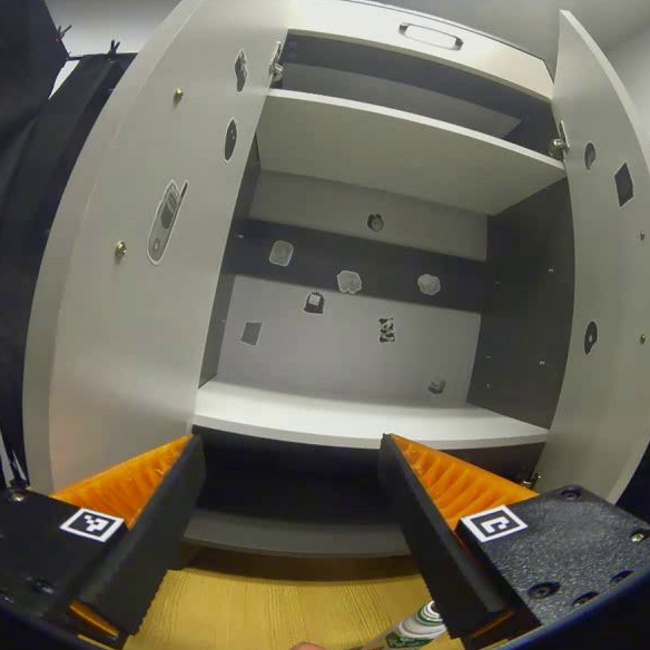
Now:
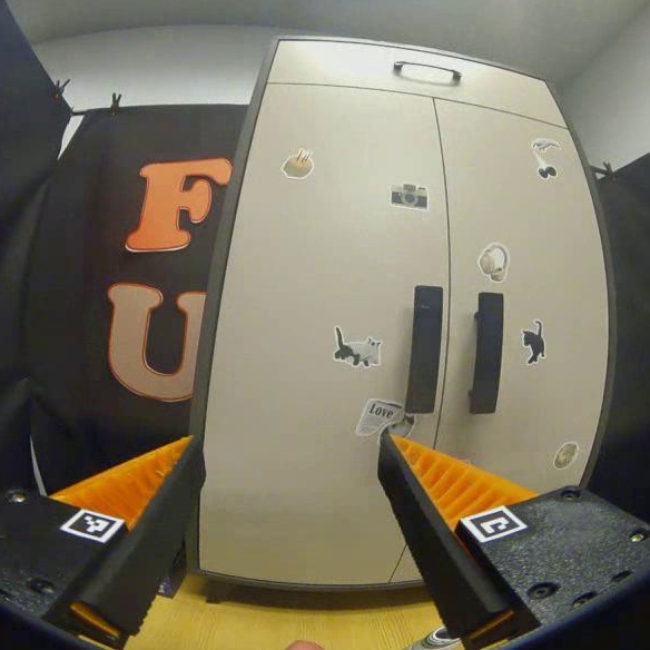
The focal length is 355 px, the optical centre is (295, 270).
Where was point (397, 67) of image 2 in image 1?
[403, 28]
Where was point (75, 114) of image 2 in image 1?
[71, 58]
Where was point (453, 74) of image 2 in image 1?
[456, 40]
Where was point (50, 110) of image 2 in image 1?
[48, 52]
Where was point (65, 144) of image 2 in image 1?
[57, 85]
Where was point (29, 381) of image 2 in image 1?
out of view
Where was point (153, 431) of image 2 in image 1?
hidden
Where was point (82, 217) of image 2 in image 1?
[66, 158]
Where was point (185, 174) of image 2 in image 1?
hidden
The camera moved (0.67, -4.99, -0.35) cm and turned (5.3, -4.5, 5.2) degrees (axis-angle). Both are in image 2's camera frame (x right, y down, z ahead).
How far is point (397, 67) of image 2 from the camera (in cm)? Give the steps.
In image 1: (403, 28)
Lens distortion: too large to triangulate
Depth ~ 47.4 cm
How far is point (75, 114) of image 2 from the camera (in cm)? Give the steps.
In image 1: (71, 58)
Lens distortion: too large to triangulate
Depth ~ 94.8 cm
